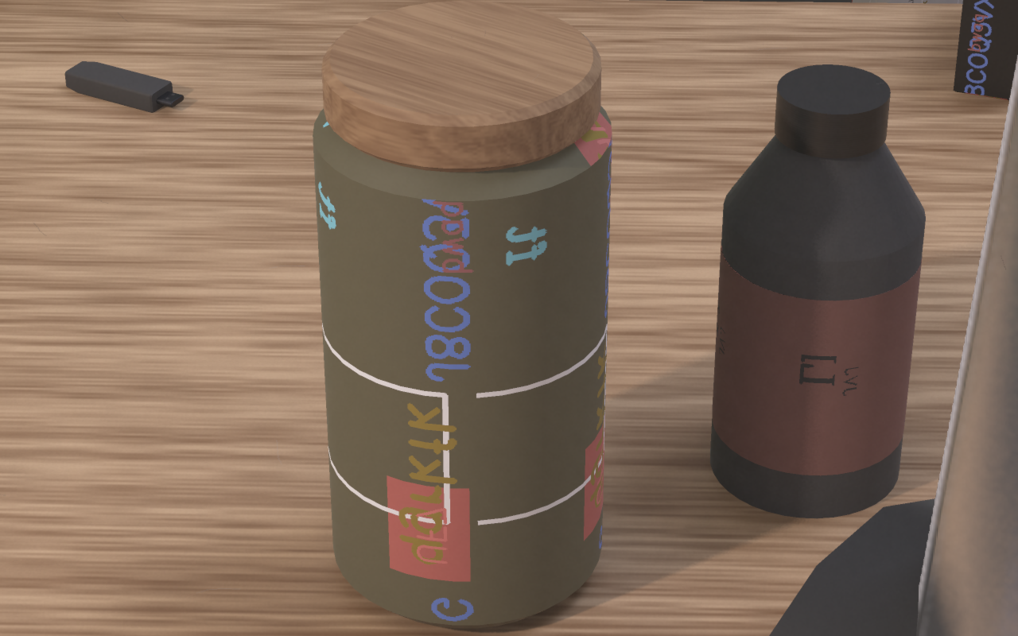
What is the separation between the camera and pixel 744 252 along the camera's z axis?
0.643 meters

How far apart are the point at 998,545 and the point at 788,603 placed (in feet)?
1.051

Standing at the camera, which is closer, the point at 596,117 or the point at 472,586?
the point at 596,117

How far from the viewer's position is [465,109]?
555 mm

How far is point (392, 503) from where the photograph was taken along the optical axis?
0.611 m

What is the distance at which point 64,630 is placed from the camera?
0.633 meters

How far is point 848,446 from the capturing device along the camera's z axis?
2.177ft

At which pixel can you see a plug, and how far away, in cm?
(122, 86), 89.1 cm

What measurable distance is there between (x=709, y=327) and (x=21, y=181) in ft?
0.841

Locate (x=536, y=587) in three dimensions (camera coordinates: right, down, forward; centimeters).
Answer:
(0.7, 7.1, 62.5)

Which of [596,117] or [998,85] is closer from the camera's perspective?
[596,117]

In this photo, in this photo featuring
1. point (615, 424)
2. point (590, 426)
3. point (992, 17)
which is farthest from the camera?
point (992, 17)

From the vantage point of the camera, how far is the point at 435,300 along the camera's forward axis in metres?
0.573

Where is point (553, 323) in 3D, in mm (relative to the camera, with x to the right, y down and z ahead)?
(11, 1, 585)

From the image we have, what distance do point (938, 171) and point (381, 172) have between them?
0.341m

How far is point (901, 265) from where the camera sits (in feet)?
2.100

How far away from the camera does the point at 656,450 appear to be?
70.4 centimetres

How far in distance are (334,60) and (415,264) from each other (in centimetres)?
5.4
